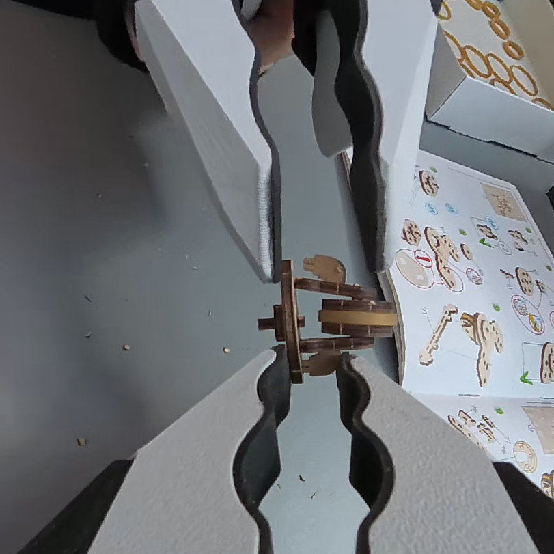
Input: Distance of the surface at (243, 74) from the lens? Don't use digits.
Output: fourteen centimetres
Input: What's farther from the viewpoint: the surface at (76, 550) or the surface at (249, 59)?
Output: the surface at (249, 59)
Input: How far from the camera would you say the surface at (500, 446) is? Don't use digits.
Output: twenty-two centimetres
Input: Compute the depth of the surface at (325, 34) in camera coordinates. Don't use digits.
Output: eighteen centimetres
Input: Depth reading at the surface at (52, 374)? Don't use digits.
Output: seventeen centimetres
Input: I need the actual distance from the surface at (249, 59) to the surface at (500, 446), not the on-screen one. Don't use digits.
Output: eighteen centimetres
